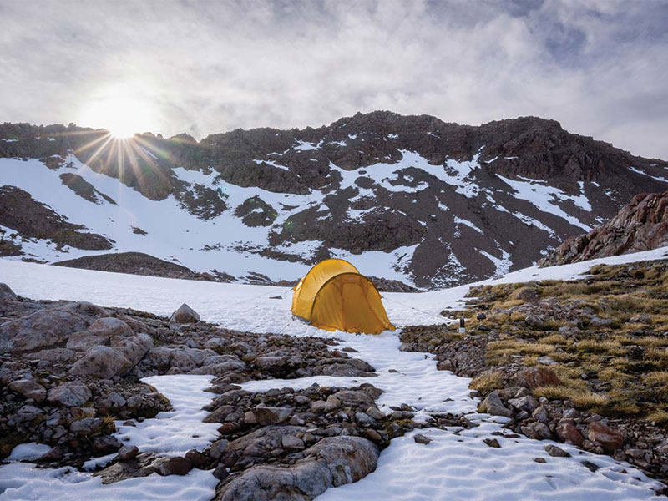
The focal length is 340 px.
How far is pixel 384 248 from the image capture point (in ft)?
224

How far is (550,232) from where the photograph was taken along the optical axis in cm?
6844

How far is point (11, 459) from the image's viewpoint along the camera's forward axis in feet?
11.5

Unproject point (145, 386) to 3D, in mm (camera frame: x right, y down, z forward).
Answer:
(-3122, 2250, 5574)

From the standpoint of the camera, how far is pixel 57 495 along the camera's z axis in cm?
306

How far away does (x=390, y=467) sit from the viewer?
3828 millimetres

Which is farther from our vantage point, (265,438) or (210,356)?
(210,356)

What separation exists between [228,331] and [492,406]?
815 centimetres

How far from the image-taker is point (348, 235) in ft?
232

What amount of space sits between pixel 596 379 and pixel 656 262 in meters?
14.2

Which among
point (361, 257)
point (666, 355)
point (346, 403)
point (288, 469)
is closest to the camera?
point (288, 469)

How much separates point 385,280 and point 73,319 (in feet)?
132

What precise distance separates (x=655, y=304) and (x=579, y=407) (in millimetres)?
8419

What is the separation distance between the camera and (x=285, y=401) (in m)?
5.39

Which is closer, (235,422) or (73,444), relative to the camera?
(73,444)

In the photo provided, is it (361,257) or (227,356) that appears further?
(361,257)

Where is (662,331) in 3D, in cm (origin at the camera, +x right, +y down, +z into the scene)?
(792, 196, 811)

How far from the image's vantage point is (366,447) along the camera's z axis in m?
4.01

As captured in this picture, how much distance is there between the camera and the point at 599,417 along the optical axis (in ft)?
15.1

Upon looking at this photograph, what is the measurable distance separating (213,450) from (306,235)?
68.9m

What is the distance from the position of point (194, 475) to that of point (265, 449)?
30.3 inches

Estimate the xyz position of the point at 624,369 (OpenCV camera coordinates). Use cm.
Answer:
(534, 218, 617)

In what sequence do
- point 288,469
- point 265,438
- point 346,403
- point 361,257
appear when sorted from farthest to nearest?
point 361,257 → point 346,403 → point 265,438 → point 288,469
